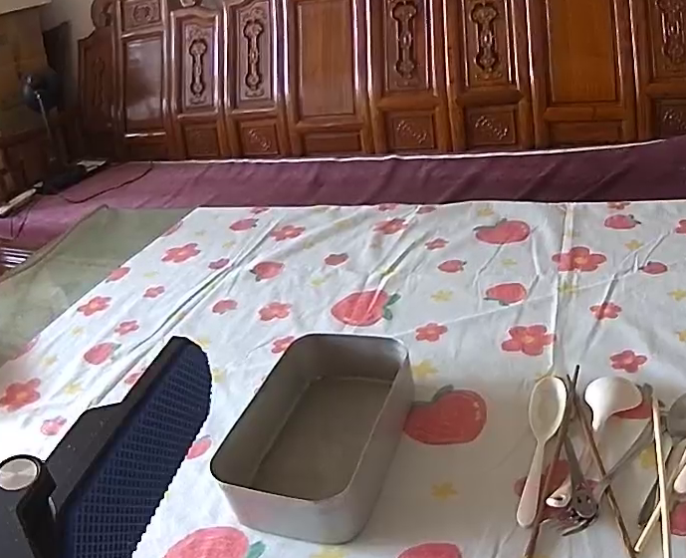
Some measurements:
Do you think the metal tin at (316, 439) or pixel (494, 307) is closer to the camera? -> metal tin at (316, 439)
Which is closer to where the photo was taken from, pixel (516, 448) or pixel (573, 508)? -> pixel (573, 508)
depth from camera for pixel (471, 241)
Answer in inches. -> 33.3
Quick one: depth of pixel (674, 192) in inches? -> 42.1
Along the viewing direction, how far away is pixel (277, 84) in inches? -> 68.1
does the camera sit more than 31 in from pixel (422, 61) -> yep
